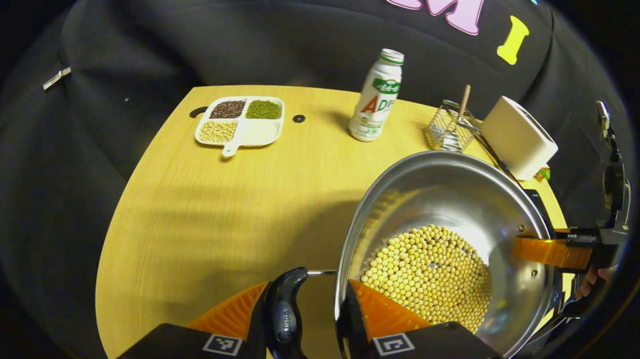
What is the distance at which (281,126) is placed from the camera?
39.1 centimetres

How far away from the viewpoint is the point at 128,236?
21.9 cm

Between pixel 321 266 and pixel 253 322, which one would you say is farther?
pixel 321 266

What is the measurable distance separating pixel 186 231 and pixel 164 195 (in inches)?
3.30

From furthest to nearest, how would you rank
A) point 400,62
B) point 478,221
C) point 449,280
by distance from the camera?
1. point 400,62
2. point 478,221
3. point 449,280

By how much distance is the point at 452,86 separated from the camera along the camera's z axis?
60.3cm

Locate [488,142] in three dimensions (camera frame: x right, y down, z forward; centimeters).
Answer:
(50.9, -12.9, 51.0)

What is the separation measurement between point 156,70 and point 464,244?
2.537 feet

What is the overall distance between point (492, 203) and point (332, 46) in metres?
0.544

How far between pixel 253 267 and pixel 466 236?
0.892 feet

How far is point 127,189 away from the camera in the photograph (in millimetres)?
263

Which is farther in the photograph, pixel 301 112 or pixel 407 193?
pixel 301 112

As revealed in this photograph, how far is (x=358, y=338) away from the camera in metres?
0.068

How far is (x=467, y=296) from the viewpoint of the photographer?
0.569 ft

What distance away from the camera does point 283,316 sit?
0.090 metres

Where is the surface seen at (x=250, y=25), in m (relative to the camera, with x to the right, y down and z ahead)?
(-0.161, -0.436, 0.394)

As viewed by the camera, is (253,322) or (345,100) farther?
(345,100)

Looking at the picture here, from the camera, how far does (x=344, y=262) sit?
0.118 meters

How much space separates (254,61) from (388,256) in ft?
1.902

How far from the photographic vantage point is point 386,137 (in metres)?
0.450

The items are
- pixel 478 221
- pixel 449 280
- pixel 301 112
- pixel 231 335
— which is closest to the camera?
pixel 231 335

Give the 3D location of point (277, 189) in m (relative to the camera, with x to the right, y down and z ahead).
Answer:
(-0.064, 0.017, 0.321)

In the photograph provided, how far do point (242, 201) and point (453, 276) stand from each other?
0.298 meters
